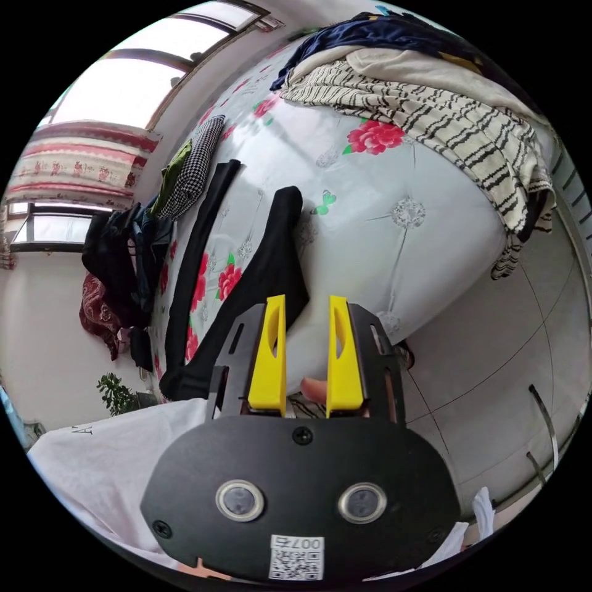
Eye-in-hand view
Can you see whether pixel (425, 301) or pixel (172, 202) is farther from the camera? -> Pixel (172, 202)
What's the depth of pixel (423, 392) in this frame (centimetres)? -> 92.9 cm
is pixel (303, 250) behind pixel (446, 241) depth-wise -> Yes
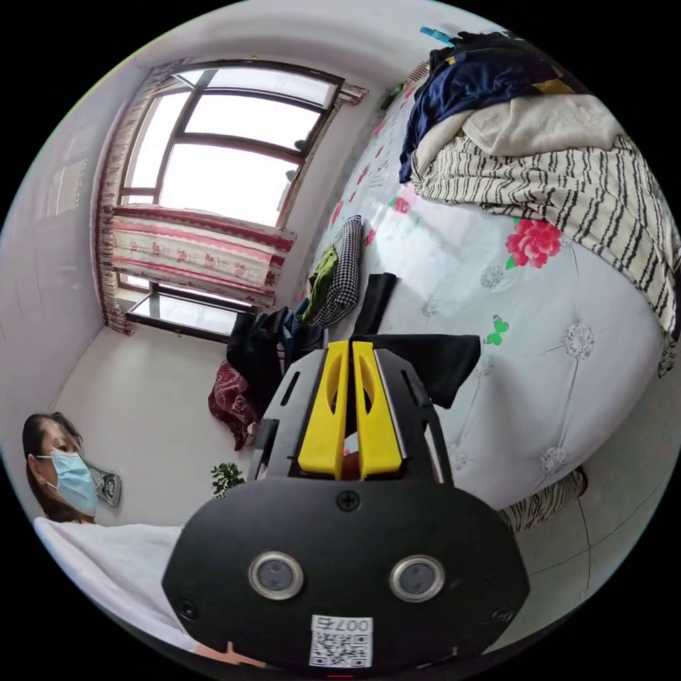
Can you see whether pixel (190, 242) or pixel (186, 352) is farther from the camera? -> Pixel (186, 352)
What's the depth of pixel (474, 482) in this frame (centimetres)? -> 21.4 cm
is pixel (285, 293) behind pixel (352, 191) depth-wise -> Yes
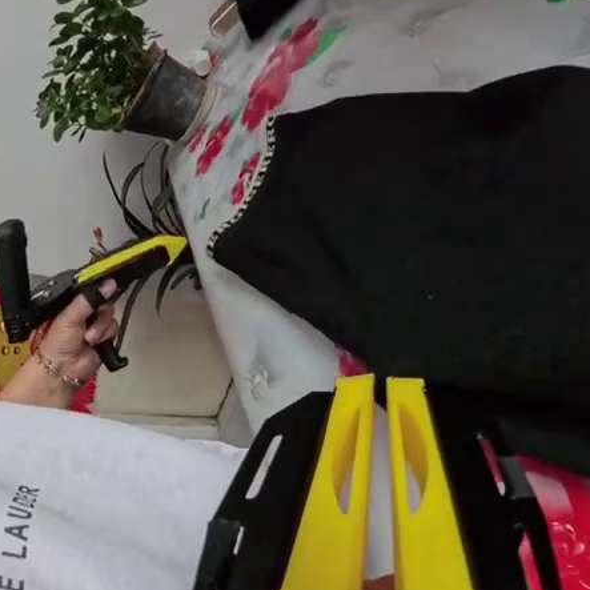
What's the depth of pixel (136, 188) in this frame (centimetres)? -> 134.4 cm
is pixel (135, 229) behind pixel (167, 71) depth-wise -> Yes
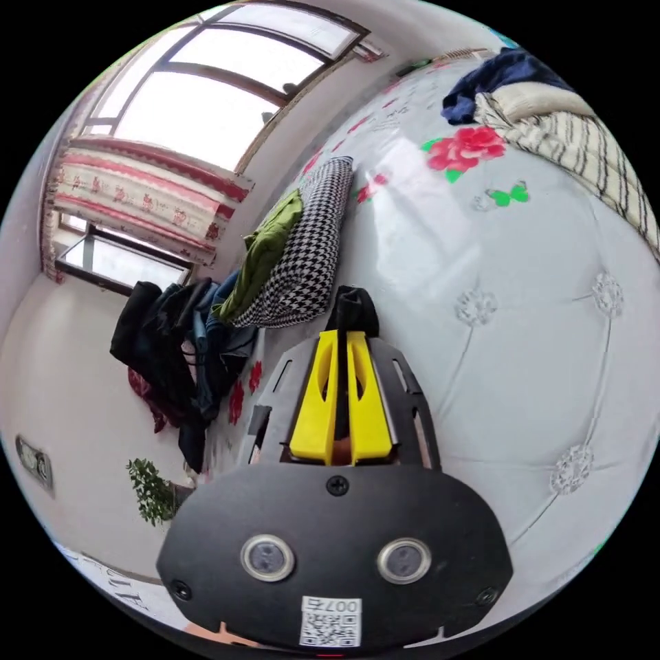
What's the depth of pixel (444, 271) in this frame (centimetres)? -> 20.1 cm
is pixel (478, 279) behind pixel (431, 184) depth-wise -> No
